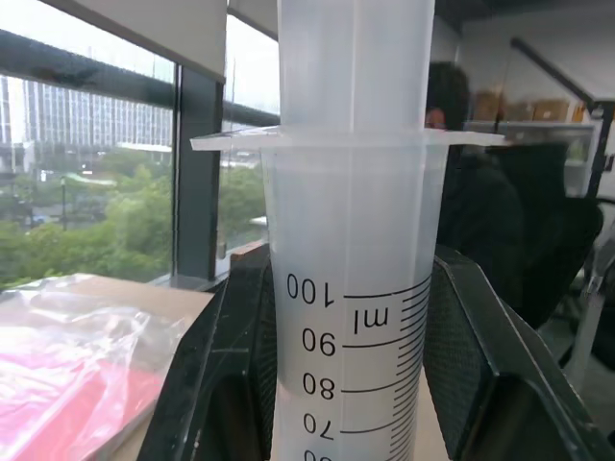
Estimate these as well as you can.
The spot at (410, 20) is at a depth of 6 centimeters.
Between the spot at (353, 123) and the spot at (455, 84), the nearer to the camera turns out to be the spot at (353, 123).
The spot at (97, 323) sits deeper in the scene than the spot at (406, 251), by 30 centimeters.
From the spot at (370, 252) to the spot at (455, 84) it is 96 centimeters.
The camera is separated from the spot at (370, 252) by 7 centimeters.
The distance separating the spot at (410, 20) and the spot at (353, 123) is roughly 2 centimeters.
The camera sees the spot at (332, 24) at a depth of 6 centimeters.
